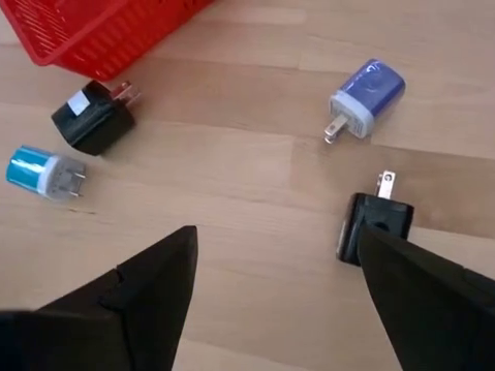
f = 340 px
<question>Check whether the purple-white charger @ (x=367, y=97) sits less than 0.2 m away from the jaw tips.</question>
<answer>yep</answer>
